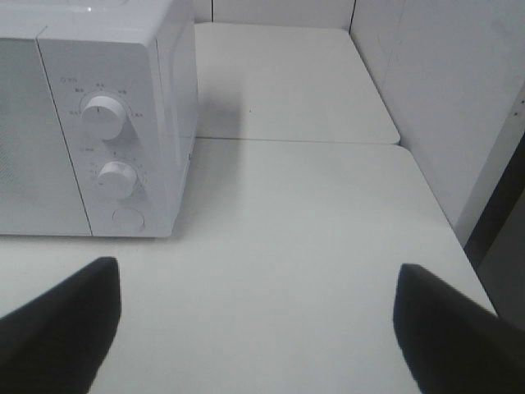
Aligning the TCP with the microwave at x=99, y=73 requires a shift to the left.
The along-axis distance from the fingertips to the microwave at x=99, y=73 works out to 28 cm.
